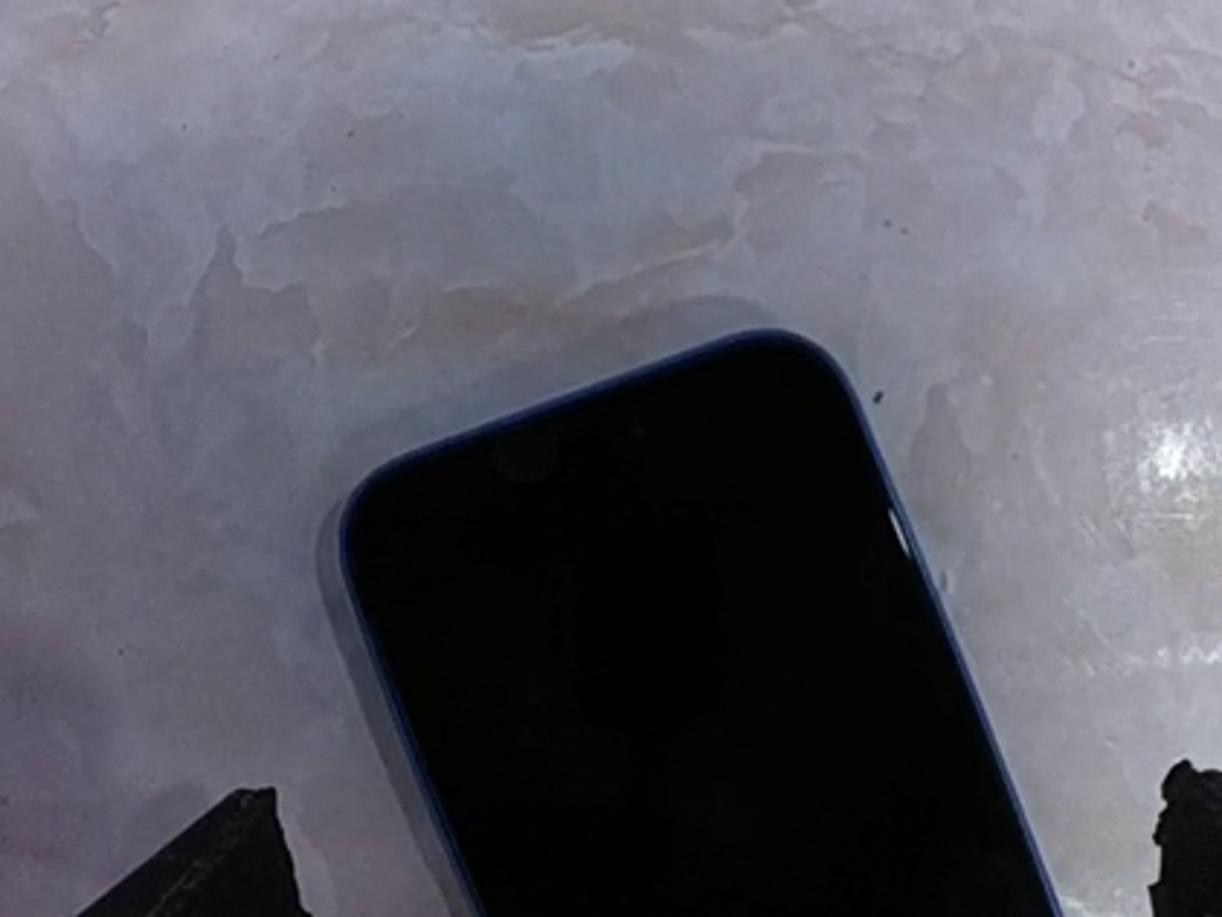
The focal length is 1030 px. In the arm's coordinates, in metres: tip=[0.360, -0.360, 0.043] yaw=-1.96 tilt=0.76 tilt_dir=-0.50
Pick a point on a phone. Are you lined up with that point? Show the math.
Phone: at (700, 747)
Going straight down, the gripper lands at: (702, 808)
Offset right in the image ≈ 0.000 m
Offset up in the image ≈ 0.009 m
Image right, in the arm's axes = (cos(yaw), sin(yaw)) = (cos(-1.96), sin(-1.96)) = (-0.379, -0.925)
Image up, in the arm's axes = (-sin(yaw), cos(yaw)) = (0.925, -0.379)
Move = offset right × image right + offset up × image up = 0.000 × (-0.379, -0.925) + 0.009 × (0.925, -0.379) = (0.008, -0.003) m
Target = tip + move = (0.360, -0.360) + (0.008, -0.003) = (0.368, -0.363) m
Distance to move = √(0.008² + (-0.003)²) = 0.009 m
Lined up (within 0.02 m)? 0.009 < 0.02, so yes
